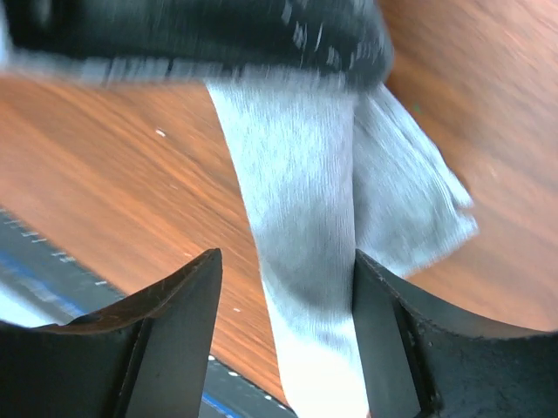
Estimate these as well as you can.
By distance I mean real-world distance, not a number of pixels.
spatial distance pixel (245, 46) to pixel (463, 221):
4.3 inches
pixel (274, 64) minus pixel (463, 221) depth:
-2.4 inches
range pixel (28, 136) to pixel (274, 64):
7.8 inches
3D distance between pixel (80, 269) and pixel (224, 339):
5.0 inches
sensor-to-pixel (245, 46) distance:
2.8 inches
